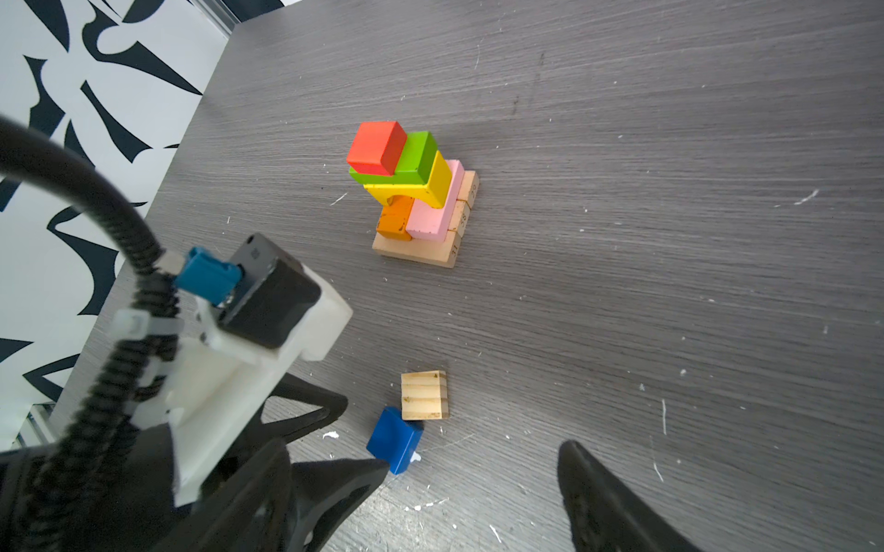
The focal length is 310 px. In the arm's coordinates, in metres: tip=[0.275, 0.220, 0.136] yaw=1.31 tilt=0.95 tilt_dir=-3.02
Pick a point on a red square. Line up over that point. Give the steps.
Red square: pixel (379, 142)
Spot straight below the gripper: (510, 432)
Error right in the picture ≈ -0.045 m
Error up in the picture ≈ 0.161 m
Picture right, in the arm's axes = (cos(yaw), sin(yaw)) = (cos(1.31), sin(1.31)) = (0.258, 0.966)
Picture up, in the arm's axes = (-sin(yaw), cos(yaw)) = (-0.966, 0.258)
Move = error right · picture right + error up · picture up = -0.045 · (0.258, 0.966) + 0.161 · (-0.966, 0.258) = (-0.167, -0.002) m
Target = tip + move = (0.275, 0.220) + (-0.167, -0.002) = (0.108, 0.218) m
Length of the move = √((-0.167)² + (-0.002)²) = 0.167 m
Lined up before moving (within 0.02 m)? 0.167 ≥ 0.02, so no
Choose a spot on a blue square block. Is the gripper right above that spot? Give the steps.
Blue square block: pixel (394, 439)
Spot straight below the gripper: (510, 432)
Error right in the picture ≈ -0.075 m
Error up in the picture ≈ -0.005 m
Picture right, in the arm's axes = (cos(yaw), sin(yaw)) = (cos(1.31), sin(1.31)) = (0.258, 0.966)
Picture up, in the arm's axes = (-sin(yaw), cos(yaw)) = (-0.966, 0.258)
Move = error right · picture right + error up · picture up = -0.075 · (0.258, 0.966) + (-0.005) · (-0.966, 0.258) = (-0.015, -0.074) m
Target = tip + move = (0.275, 0.220) + (-0.015, -0.074) = (0.260, 0.146) m
Length of the move = √((-0.015)² + (-0.074)²) = 0.076 m
Lined up (within 0.02 m)? 0.076 ≥ 0.02, so no
